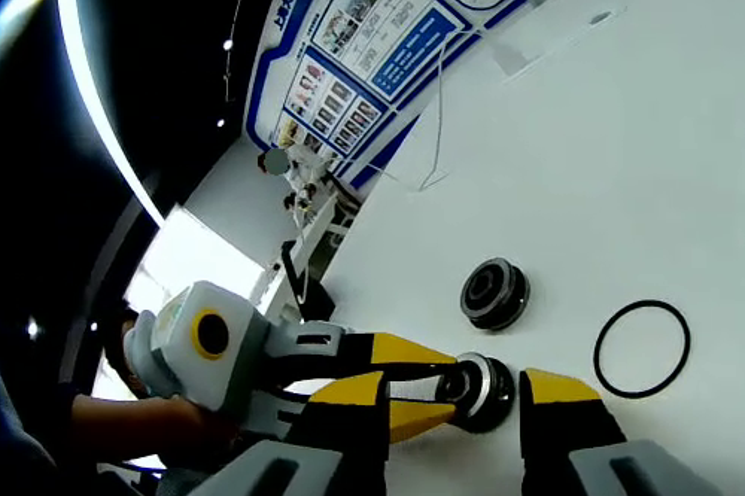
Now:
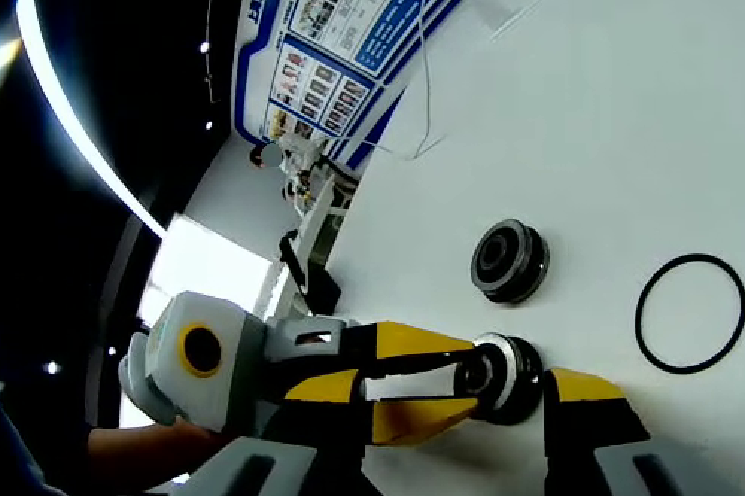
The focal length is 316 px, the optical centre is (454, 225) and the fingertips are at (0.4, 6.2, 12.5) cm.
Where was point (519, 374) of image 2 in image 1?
[492, 389]
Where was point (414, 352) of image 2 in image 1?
[405, 360]
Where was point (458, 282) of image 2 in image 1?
[446, 307]
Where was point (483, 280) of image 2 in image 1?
[470, 308]
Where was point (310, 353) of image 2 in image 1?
[310, 352]
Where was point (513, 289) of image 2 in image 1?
[494, 318]
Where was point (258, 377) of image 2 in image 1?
[256, 368]
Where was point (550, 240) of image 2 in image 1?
[531, 279]
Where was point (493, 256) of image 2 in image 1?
[481, 288]
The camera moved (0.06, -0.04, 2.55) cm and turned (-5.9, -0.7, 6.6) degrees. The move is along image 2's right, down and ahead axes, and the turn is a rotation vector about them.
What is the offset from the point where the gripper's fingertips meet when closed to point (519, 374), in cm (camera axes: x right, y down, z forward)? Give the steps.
In image 1: (492, 389)
Lens distortion: too large to triangulate
Depth ≈ 11.8 cm
Right of the camera ≈ 2.6 cm
Down from the camera ≈ 6.1 cm
From the fingertips = (right, down, depth) - fingertips = (2.6, 6.1, 11.8) - (0.4, 6.2, 12.5) = (2.2, -0.1, -0.7) cm
Between the fingers? maybe
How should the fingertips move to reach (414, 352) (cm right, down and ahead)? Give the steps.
In image 1: (405, 360)
Lens distortion: too large to triangulate
Depth ≈ 13.6 cm
Right of the camera ≈ -1.8 cm
Down from the camera ≈ 5.8 cm
From the fingertips = (right, down, depth) - fingertips = (-1.8, 5.8, 13.6) - (0.4, 6.2, 12.5) = (-2.2, -0.4, 1.1) cm
Between the fingers? maybe
